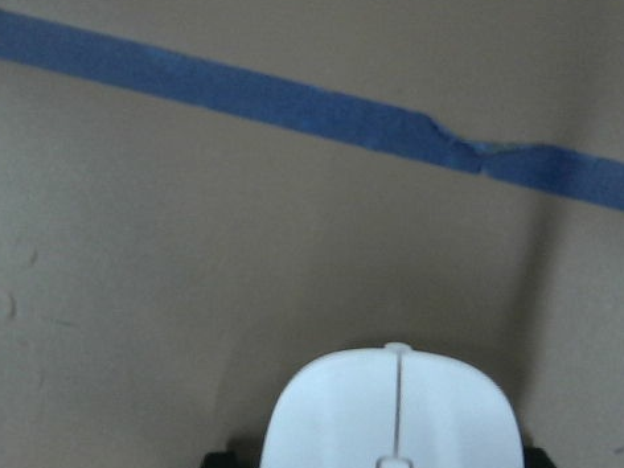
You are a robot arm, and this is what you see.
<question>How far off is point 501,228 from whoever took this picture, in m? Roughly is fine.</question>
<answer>Looks like 0.14 metres.</answer>
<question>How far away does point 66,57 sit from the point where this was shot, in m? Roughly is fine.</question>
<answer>Approximately 0.13 metres.</answer>
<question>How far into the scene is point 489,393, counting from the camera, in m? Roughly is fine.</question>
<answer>The depth is 0.13 metres.</answer>
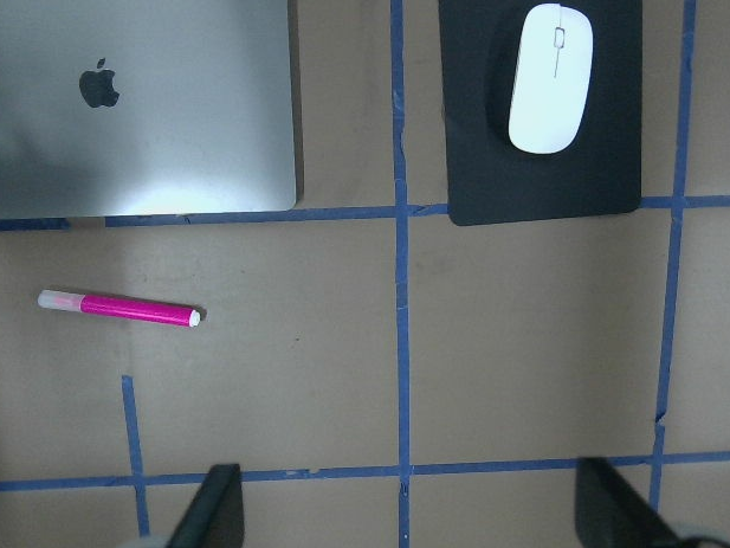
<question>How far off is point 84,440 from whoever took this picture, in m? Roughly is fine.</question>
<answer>Looks like 0.50 metres.</answer>
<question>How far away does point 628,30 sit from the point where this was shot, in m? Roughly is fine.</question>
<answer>Approximately 0.45 metres.</answer>
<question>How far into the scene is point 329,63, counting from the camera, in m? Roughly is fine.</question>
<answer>The depth is 0.45 metres.</answer>
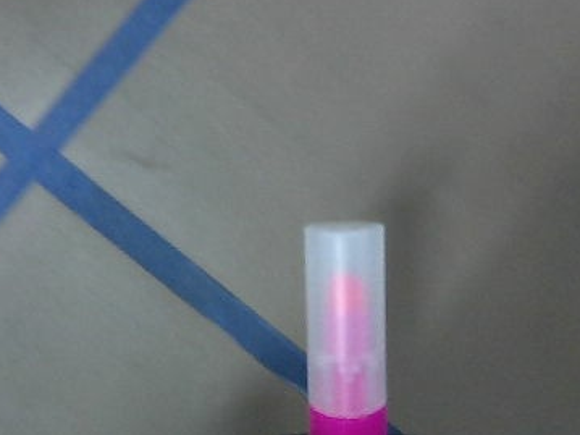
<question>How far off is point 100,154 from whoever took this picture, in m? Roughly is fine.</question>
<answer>Looks like 0.21 metres.</answer>
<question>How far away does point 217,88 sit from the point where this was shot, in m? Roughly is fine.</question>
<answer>Approximately 0.21 metres.</answer>
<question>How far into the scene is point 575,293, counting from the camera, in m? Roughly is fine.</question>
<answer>The depth is 0.21 metres.</answer>
